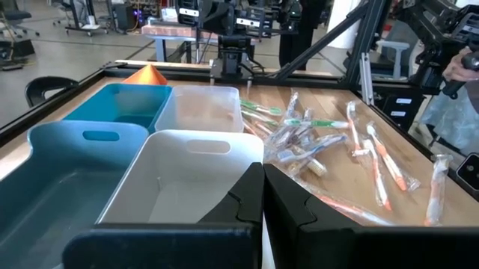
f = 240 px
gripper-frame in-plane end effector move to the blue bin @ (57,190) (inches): 9.7 to the left, 4.5 down
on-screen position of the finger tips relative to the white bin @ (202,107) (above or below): below
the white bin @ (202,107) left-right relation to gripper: left
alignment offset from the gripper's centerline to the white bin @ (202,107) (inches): 3.7 to the left, 2.4 down
